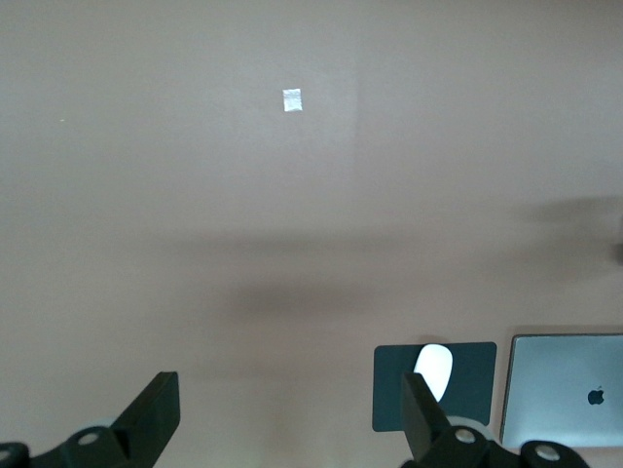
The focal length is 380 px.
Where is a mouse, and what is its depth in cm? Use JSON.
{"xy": [433, 365], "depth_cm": 61.2}
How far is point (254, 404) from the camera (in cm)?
63.1
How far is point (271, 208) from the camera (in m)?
0.564
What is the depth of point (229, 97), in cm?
52.8
